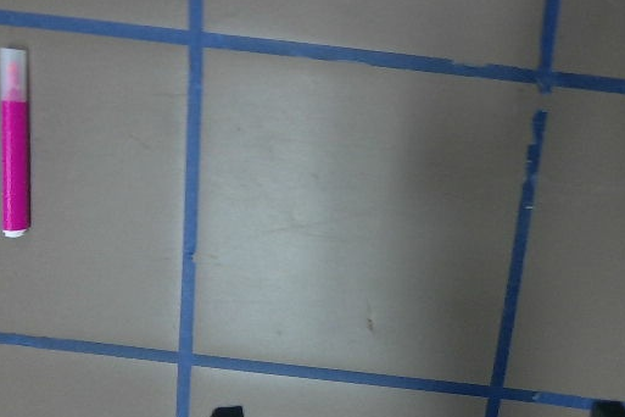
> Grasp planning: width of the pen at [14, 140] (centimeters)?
1.9 centimeters
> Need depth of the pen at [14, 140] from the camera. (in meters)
0.379 meters
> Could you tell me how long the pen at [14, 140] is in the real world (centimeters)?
12.7 centimeters
